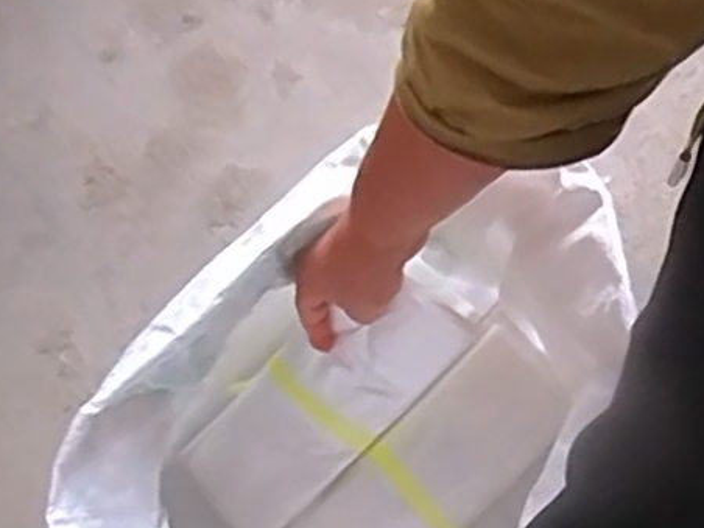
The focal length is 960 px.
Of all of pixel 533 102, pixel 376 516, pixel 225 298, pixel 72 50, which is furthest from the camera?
pixel 72 50

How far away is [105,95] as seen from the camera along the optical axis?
3.137 feet

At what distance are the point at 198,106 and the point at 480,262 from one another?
34.5cm

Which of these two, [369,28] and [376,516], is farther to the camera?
[369,28]

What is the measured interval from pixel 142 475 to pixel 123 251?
32.4cm

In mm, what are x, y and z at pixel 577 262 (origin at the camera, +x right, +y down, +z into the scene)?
(147, -1, 618)

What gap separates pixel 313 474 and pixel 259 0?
0.470m

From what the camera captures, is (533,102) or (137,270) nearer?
(533,102)

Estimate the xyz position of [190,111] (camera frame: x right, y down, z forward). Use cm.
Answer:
(-15.2, -14.3, 94.2)

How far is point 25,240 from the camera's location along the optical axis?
2.973 feet

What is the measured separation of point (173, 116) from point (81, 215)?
0.129 metres

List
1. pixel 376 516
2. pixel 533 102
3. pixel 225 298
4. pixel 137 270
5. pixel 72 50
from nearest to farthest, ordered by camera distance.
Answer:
pixel 533 102
pixel 225 298
pixel 376 516
pixel 137 270
pixel 72 50

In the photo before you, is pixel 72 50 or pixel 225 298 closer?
pixel 225 298

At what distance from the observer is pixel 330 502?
0.772 meters

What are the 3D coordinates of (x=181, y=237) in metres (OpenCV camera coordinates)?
(-0.153, -0.023, 0.887)

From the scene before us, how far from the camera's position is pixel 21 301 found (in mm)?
891

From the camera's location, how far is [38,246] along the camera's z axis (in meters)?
0.903

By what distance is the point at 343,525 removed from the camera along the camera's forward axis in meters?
0.767

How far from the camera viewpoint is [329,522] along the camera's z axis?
767 mm

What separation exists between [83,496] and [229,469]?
0.198 meters

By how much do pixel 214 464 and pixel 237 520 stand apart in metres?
0.048

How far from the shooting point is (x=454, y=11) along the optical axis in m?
0.423

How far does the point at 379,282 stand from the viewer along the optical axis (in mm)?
628
